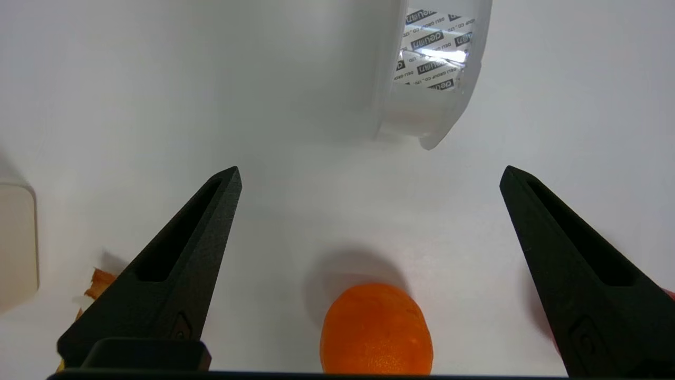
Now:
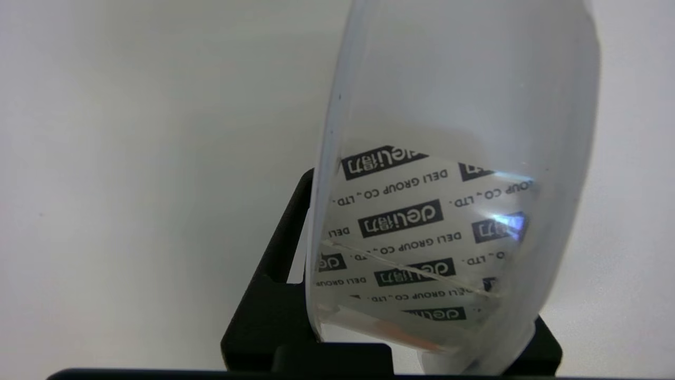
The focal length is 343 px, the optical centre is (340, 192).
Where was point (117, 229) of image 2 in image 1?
[212, 91]
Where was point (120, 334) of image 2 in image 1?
[199, 168]
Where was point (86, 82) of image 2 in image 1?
out of view
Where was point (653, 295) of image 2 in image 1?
[555, 180]
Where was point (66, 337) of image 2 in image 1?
[159, 166]
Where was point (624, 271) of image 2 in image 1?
[540, 162]
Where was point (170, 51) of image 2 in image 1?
out of view
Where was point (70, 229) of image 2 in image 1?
[178, 88]
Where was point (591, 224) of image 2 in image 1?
[524, 128]
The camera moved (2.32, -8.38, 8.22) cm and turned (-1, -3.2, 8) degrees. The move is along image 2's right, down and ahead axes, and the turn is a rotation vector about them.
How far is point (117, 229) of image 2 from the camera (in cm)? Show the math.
Same point in image 1: (212, 91)
Lens distortion: small
Without the rotation = (212, 91) rotated by (1, 3.2, -8) degrees = (220, 104)
Parallax in y = 104 − 229 = -125 px
Pixels from centre = 104 − 192 = -88 px
Depth = (focal length × move down − pixels from centre × move ahead) ÷ parallax = (343 × (-8.38) − (-88) × 8.22) ÷ (-125) = (-2874.34 − (-723.36)) ÷ (-125) = -2150.98 ÷ (-125) = 17.2 cm
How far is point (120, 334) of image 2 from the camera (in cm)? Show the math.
Same point in image 1: (199, 168)
Lens distortion: small
Without the rotation = (199, 168) rotated by (1, 3.2, -8) degrees = (218, 181)
Parallax in y = 181 − 334 = -153 px
Pixels from centre = 181 − 192 = -11 px
Depth = (focal length × move down − pixels from centre × move ahead) ÷ parallax = (343 × (-8.38) − (-11) × 8.22) ÷ (-153) = (-2874.34 − (-90.42)) ÷ (-153) = -2783.92 ÷ (-153) = 18.2 cm
